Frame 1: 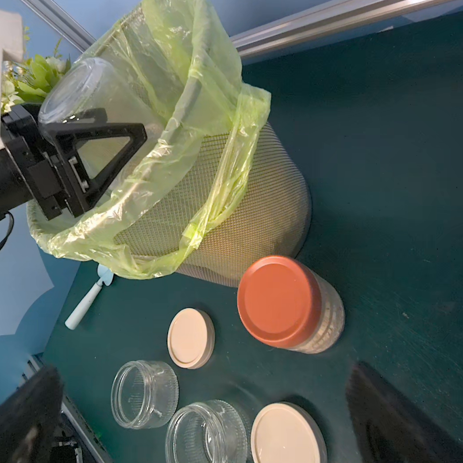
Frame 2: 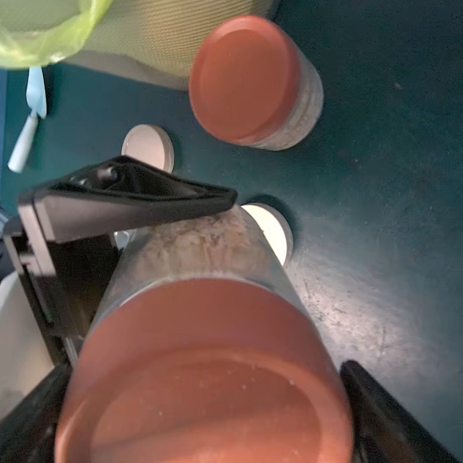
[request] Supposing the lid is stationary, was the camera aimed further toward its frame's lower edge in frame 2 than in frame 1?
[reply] yes
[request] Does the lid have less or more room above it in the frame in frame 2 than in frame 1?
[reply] less
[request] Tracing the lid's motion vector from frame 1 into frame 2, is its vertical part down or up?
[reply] up
